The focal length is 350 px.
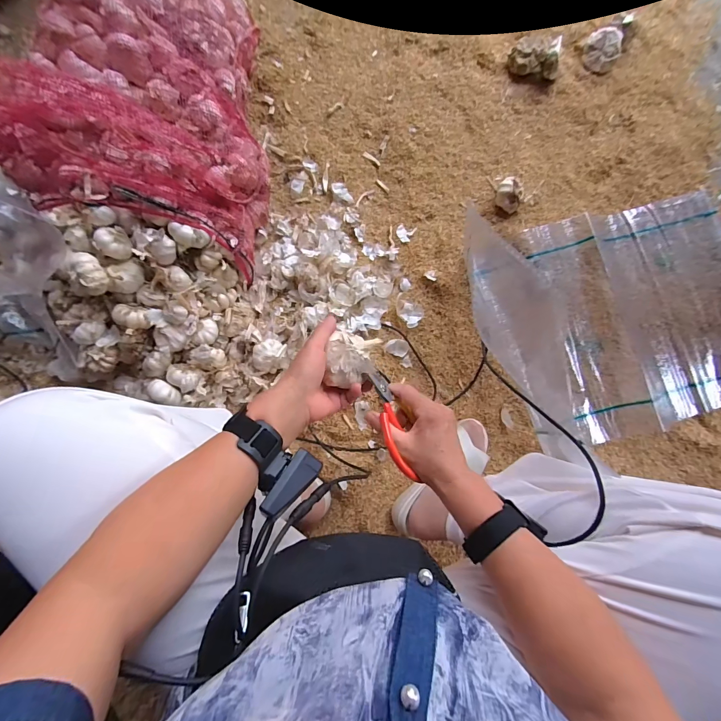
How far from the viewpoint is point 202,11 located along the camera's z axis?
2.028 feet

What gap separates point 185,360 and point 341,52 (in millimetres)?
755

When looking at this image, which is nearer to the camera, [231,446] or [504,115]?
[231,446]

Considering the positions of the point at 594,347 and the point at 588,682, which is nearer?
the point at 588,682

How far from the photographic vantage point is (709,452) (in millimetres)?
721

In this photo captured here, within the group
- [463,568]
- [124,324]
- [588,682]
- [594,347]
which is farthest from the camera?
[594,347]

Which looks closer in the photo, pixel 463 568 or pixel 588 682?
pixel 588 682

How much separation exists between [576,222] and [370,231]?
41.8cm

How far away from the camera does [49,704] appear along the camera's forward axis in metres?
0.172

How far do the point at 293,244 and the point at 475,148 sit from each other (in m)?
0.454

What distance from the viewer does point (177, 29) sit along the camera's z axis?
0.589 metres

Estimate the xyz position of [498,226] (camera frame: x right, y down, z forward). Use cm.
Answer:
(28.9, -28.1, 73.9)

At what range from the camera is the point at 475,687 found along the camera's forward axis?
0.214m

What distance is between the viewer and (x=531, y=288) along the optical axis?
27.80 inches

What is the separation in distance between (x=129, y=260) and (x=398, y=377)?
52.3cm

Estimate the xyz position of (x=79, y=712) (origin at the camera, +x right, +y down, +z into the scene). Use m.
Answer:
(-0.146, 0.182, 0.179)

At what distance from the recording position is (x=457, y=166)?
0.769 metres

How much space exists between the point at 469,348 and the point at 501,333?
6.9 centimetres

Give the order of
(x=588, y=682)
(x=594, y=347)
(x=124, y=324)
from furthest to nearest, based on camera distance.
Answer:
1. (x=594, y=347)
2. (x=124, y=324)
3. (x=588, y=682)

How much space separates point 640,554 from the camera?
329 millimetres

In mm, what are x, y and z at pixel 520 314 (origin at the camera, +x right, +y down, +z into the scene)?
(323, -92, 711)

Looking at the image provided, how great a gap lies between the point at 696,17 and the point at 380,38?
2.358ft

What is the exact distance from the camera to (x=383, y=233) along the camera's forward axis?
75.0 centimetres
